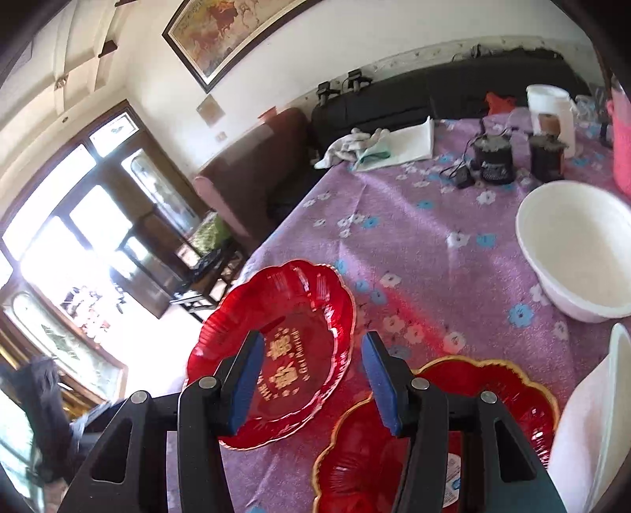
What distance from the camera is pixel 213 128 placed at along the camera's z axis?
6.766 feet

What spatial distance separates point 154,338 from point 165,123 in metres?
2.607

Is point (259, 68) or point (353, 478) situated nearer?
point (353, 478)

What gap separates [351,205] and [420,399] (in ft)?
1.172

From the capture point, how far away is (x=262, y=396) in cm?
22.1

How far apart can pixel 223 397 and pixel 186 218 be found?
340.0cm

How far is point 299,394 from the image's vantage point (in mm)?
205

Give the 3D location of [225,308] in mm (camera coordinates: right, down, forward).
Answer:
(-106, 45, 284)

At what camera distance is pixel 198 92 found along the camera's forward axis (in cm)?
170.6

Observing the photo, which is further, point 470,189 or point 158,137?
point 158,137

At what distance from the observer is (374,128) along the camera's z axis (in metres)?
1.212

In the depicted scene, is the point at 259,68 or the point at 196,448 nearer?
the point at 196,448

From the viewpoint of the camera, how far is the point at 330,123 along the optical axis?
1.341m

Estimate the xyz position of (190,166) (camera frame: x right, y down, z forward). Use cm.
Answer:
(-159.9, -139.8, 269.8)

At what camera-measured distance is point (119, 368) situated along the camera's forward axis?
2013 millimetres

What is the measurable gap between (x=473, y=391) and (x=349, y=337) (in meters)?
0.102

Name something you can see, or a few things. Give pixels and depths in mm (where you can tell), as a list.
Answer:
- pink container [620,146]
- white cup [549,110]
- smaller red gold-rimmed plate [369,461]: 127 mm
- tilted white dish [596,414]
- white bowl [575,256]

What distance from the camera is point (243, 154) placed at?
48.56 inches
